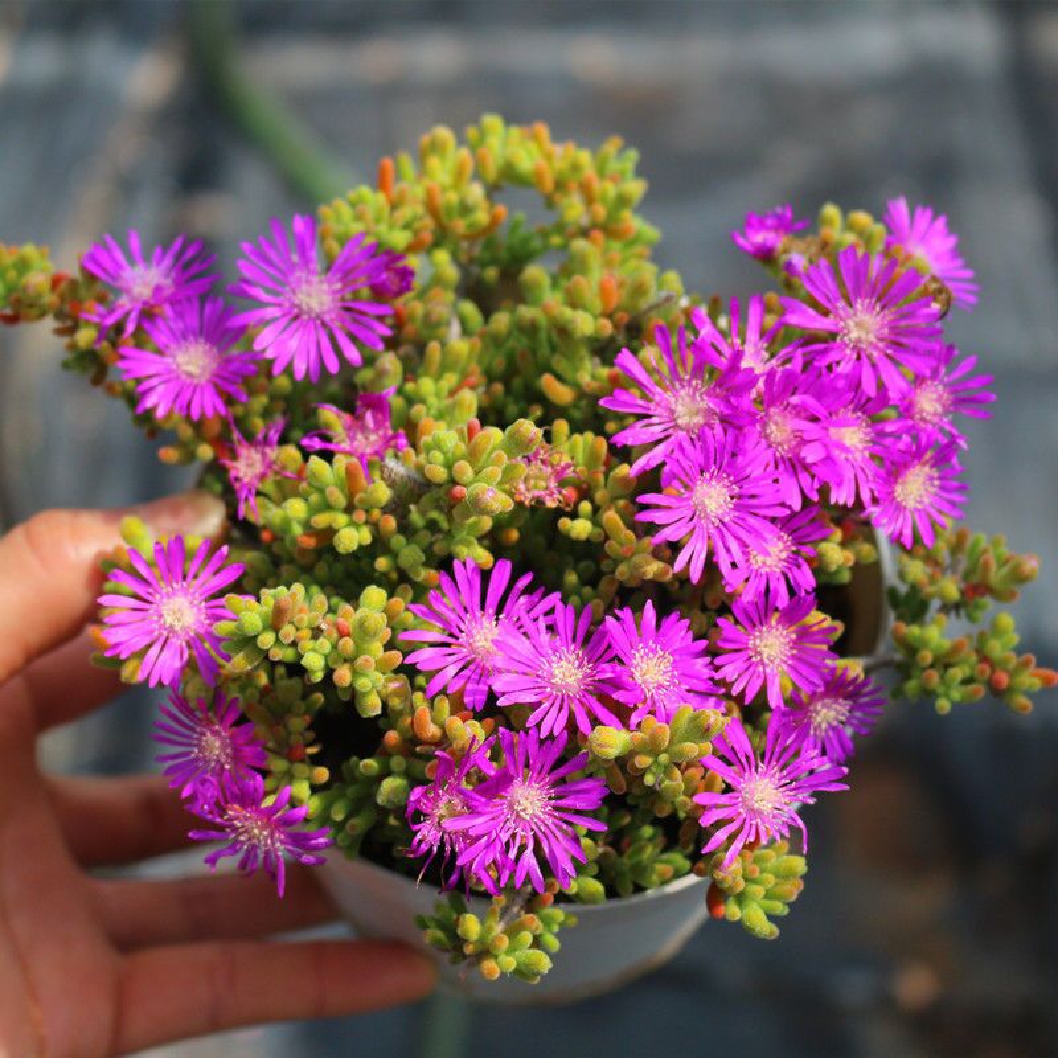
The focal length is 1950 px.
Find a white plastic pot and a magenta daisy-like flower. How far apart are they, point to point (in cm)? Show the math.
White plastic pot: pixel (599, 925), depth ≈ 34.9 cm
Magenta daisy-like flower: pixel (312, 299), depth ≈ 34.4 cm
Offset across the image ≈ 12.2 cm
Depth offset = 34.9 − 34.4 = 0.5 cm
Total distance = √(offset across the image² + depth offset²) = √(12.2² + 0.5²) = 12.2 cm
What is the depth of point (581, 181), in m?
0.372
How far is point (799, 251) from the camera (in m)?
0.348
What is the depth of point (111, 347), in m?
0.353
